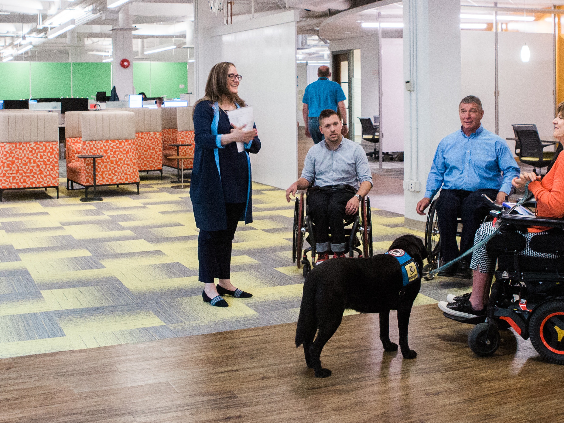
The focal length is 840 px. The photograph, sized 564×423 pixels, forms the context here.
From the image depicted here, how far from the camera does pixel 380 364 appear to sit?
353 cm

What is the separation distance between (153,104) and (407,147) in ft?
41.6

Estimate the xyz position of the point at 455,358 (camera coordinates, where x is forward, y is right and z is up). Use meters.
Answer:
(3.61, 0.75, -0.63)

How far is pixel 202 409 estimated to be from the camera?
3034 mm

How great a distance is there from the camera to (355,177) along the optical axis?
526cm

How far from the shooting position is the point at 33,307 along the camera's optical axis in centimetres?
470

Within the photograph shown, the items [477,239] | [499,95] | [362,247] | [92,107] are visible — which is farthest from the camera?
[92,107]

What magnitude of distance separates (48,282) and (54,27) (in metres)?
14.4

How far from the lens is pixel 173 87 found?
27773 mm

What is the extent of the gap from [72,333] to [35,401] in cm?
103

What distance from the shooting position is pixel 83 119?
1014 centimetres

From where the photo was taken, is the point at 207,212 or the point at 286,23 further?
the point at 286,23

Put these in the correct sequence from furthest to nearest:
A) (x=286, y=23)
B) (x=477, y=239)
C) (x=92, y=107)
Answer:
(x=92, y=107) → (x=286, y=23) → (x=477, y=239)

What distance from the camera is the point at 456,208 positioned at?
509 cm

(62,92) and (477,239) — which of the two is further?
(62,92)

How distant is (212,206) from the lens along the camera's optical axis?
446 centimetres

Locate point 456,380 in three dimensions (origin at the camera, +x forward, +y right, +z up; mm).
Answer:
(3307, 687, -667)

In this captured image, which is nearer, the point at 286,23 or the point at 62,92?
the point at 286,23

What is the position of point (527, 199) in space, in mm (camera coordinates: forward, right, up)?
(4065, 1192, 57)

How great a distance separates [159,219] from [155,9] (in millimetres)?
12508

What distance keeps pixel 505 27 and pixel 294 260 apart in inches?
349

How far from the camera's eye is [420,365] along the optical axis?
351 centimetres

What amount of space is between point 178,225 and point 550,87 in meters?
7.42
